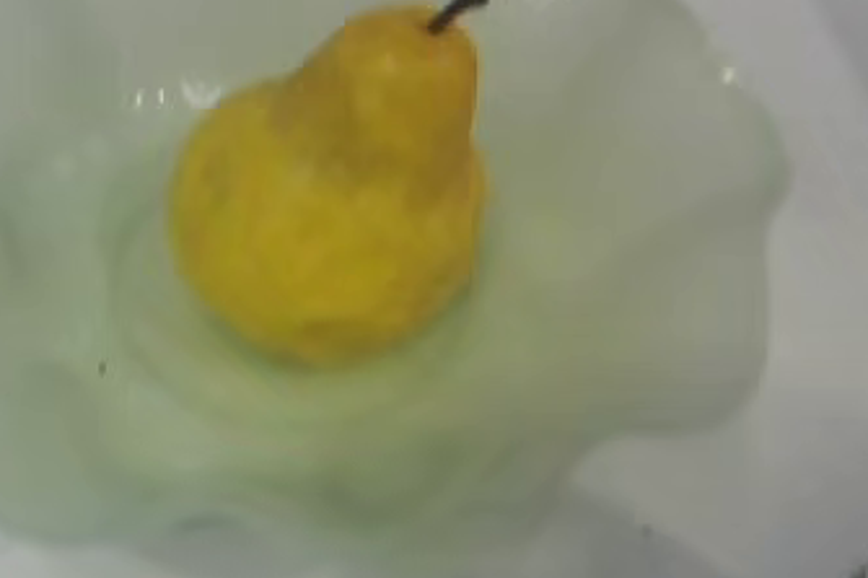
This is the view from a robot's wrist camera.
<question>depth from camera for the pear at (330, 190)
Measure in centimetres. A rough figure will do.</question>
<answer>It's 26 centimetres away.</answer>
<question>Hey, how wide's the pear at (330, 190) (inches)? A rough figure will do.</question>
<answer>I'd put it at 3 inches.</answer>
